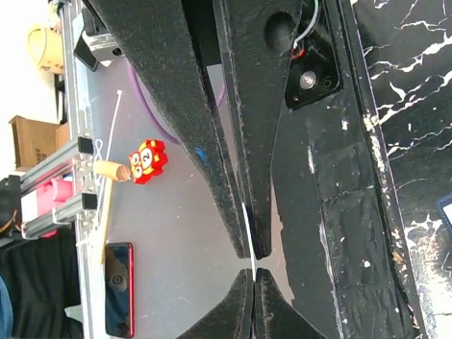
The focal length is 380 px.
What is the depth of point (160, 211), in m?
0.580
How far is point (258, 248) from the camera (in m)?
0.136
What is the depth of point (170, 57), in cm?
9.0
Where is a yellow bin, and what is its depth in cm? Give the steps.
Pixel: (45, 50)
Edge pixels: (45, 26), (45, 70)
Span in pixels = 70 − 26 = 44 px
True span ≈ 23.4 cm
Distance = focal length × true span / span in pixels = 380 × 23.4 / 44 = 202.1 cm
